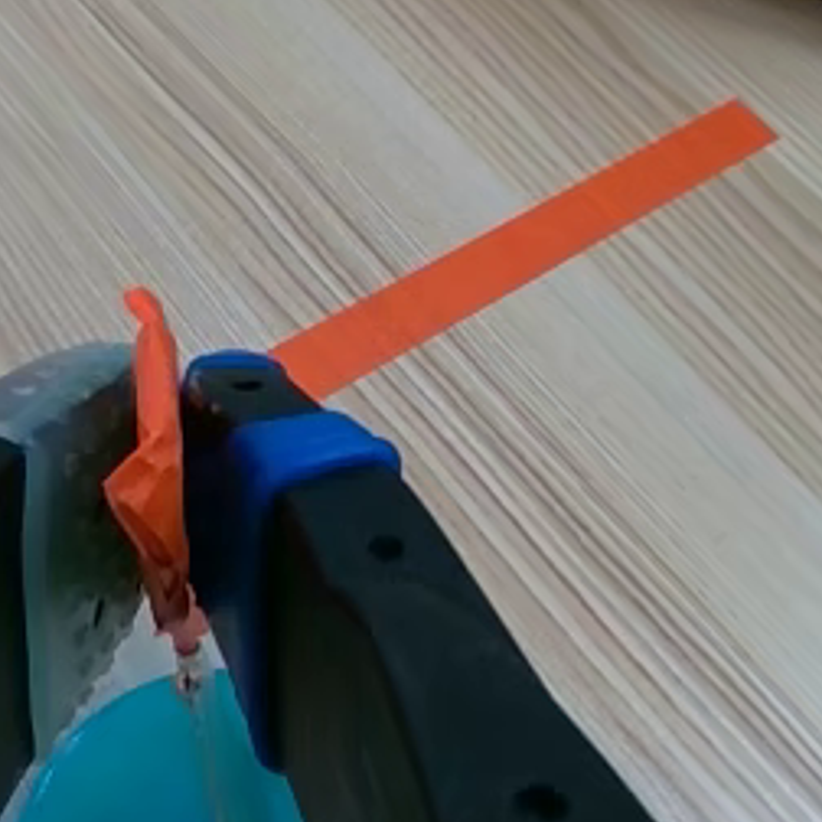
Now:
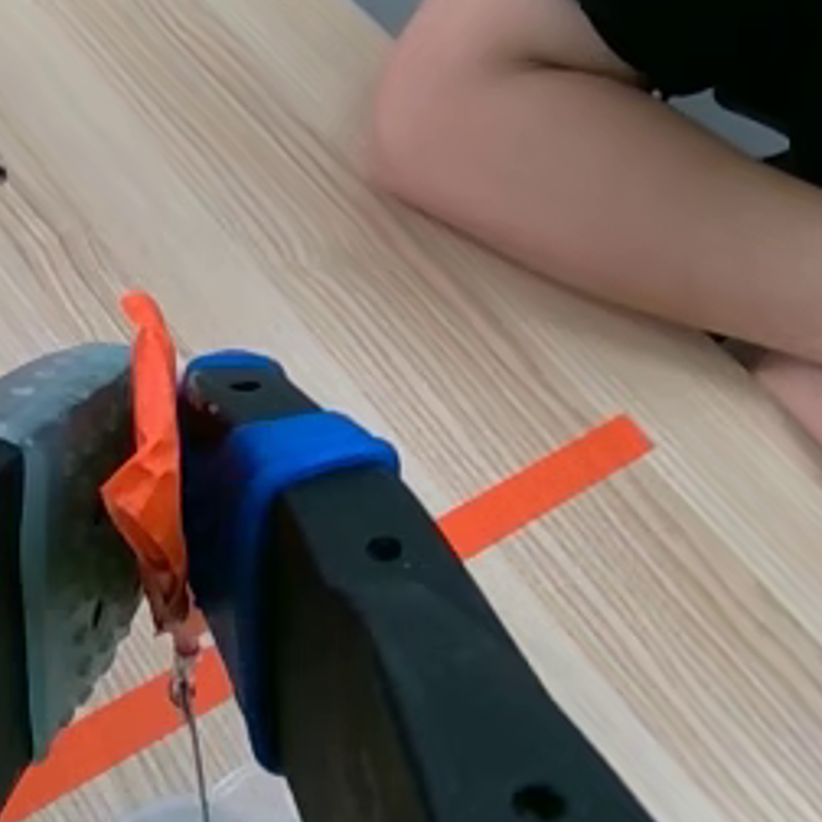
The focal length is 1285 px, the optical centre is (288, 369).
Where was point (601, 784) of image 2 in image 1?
on the gripper
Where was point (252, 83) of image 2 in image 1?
out of view
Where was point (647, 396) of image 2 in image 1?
[766, 80]
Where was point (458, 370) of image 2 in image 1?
[521, 47]
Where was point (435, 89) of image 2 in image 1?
out of view
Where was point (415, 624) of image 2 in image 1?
on the gripper
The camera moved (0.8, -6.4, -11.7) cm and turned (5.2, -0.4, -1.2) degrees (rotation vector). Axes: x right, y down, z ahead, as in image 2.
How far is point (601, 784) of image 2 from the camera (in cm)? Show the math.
Same point in image 1: it moves with the camera, so can't triangulate
Depth by eye ≈ 6.8 cm
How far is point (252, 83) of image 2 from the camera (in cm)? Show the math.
Same point in image 1: out of view, so can't triangulate
Depth by eye ≈ 63.4 cm
